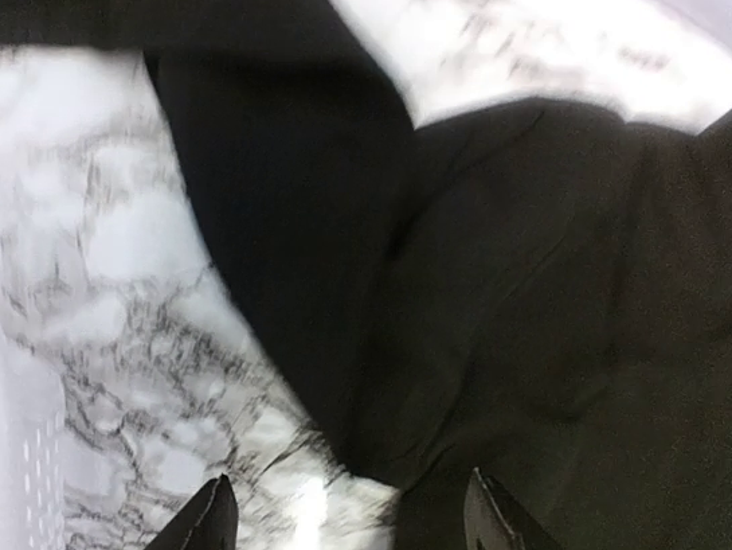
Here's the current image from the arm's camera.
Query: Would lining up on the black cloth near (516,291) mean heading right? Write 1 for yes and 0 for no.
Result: 1
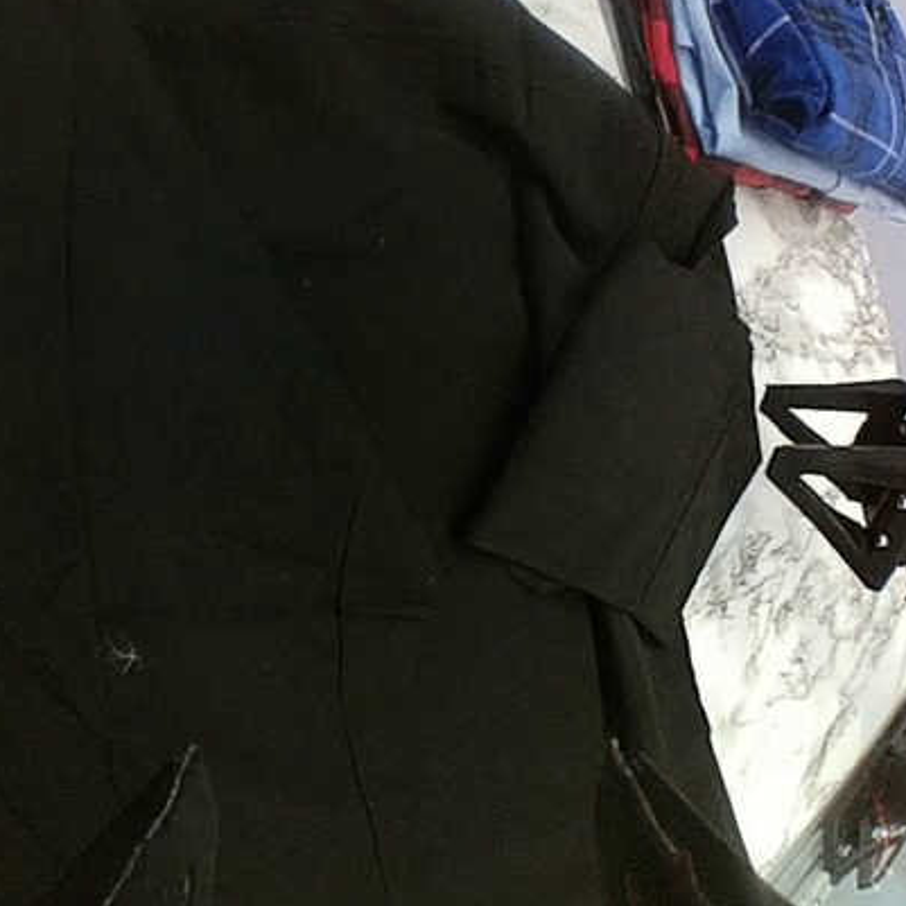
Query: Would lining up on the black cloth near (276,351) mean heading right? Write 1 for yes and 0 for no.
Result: 0
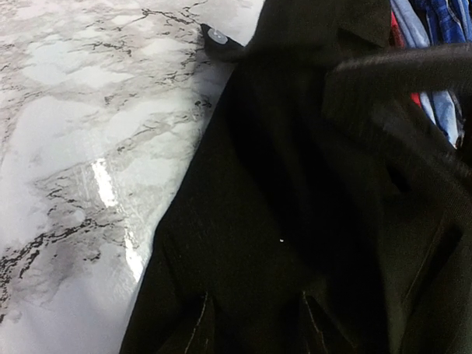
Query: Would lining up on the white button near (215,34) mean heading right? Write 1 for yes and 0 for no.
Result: 0
